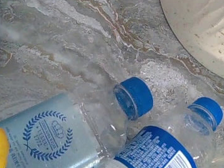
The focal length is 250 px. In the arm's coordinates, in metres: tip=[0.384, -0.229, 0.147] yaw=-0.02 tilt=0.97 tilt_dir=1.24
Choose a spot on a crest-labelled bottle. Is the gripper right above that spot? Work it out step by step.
Crest-labelled bottle: pixel (48, 145)
Where the gripper would land: (83, 152)
Error right in the picture ≈ -0.022 m
Error up in the picture ≈ 0.004 m
Picture right, in the arm's axes = (cos(yaw), sin(yaw)) = (cos(-0.02), sin(-0.02)) = (1.000, -0.020)
Picture up, in the arm's axes = (-sin(yaw), cos(yaw)) = (0.020, 1.000)
Move = error right · picture right + error up · picture up = -0.022 · (1.000, -0.020) + 0.004 · (0.020, 1.000) = (-0.022, 0.004) m
New position = tip + move = (0.384, -0.229) + (-0.022, 0.004) = (0.362, -0.225) m
Distance to move = √((-0.022)² + 0.004²) = 0.022 m
Lined up (within 0.02 m)? 0.022 ≥ 0.02, so no
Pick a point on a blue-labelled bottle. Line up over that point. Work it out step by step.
Blue-labelled bottle: pixel (157, 164)
Where the gripper would land: (83, 152)
Error right in the picture ≈ 0.051 m
Error up in the picture ≈ -0.006 m
Picture right, in the arm's axes = (cos(yaw), sin(yaw)) = (cos(-0.02), sin(-0.02)) = (1.000, -0.020)
Picture up, in the arm's axes = (-sin(yaw), cos(yaw)) = (0.020, 1.000)
Move = error right · picture right + error up · picture up = 0.051 · (1.000, -0.020) + (-0.006) · (0.020, 1.000) = (0.051, -0.007) m
New position = tip + move = (0.384, -0.229) + (0.051, -0.007) = (0.435, -0.236) m
Distance to move = √(0.051² + (-0.007)²) = 0.051 m
Lined up before the move (within 0.02 m)? 0.051 ≥ 0.02, so no
